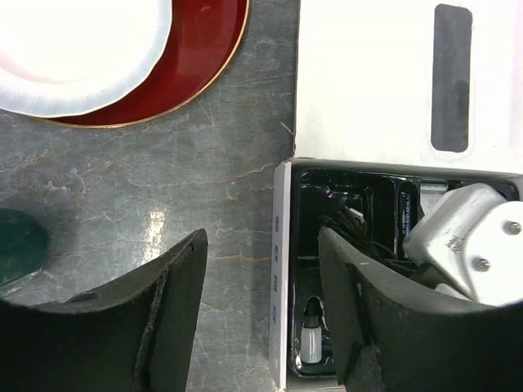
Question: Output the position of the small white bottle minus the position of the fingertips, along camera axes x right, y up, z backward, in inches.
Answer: [1.7, -4.2, -5.8]

